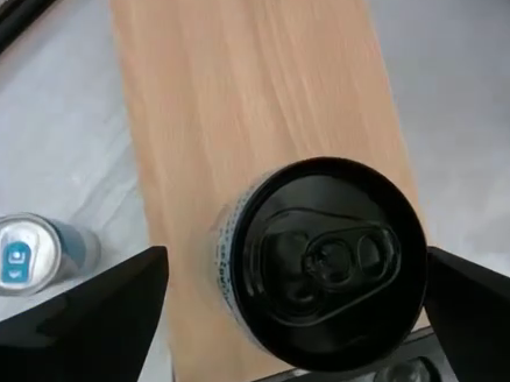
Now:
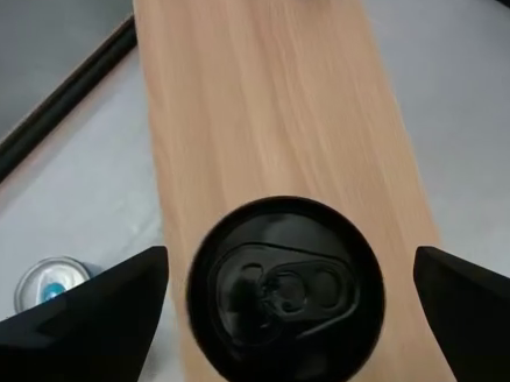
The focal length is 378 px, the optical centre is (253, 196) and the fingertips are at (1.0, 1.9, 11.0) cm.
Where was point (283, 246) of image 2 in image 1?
[326, 212]
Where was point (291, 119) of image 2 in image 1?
[277, 70]
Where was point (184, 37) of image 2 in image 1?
out of view
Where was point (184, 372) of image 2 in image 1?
[168, 330]
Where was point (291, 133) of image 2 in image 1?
[277, 84]
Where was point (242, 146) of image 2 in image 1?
[225, 97]
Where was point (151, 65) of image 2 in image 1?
out of view
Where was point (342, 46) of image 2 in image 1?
out of view
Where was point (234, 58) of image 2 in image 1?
out of view
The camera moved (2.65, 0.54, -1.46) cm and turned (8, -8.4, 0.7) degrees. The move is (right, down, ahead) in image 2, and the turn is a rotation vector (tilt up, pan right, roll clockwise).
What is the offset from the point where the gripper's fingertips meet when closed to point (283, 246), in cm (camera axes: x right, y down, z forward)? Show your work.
Match in image 1: (326, 212)
Lens distortion: small
With the camera's turn undone = (326, 212) rotated by (-8, 8.4, -0.7) degrees = (388, 266)
Parallax in x = 388 - 283 = 105 px
Pixels from centre = 388 - 253 = 135 px
Depth = (focal length * move right - pixels from centre * move ahead) / parallax = (378 * 2.65 - 135 * (-1.46)) / 105 = (1001.7 - (-197.1)) / 105 = 1198.8 / 105 = 11.4 cm
Right of the camera = (x - centre x) * depth / focal length = (283 - 253) * 11.4 / 378 = 0.9 cm
Down from the camera = (y - centre y) * depth / focal length = (246 - 196) * 11.4 / 378 = 1.5 cm
From the fingertips = (right, down, depth) - fingertips = (0.9, 1.5, 11.4) - (1.0, 1.9, 11.0) = (-0.1, -0.4, 0.4) cm
Would closing now pinch that exact spot? maybe
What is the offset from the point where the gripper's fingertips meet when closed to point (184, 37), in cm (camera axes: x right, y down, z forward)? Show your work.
Match in image 1: out of view, so can't triangulate
Depth ≈ 30.3 cm
Right of the camera = (x - centre x) * depth / focal length = (184 - 253) * 30.3 / 378 = -5.5 cm
Down from the camera = (y - centre y) * depth / focal length = (37 - 196) * 30.3 / 378 = -12.7 cm
From the fingertips = (right, down, depth) - fingertips = (-5.5, -12.7, 30.3) - (1.0, 1.9, 11.0) = (-6.5, -14.6, 19.3) cm
Would closing now pinch that exact spot? no
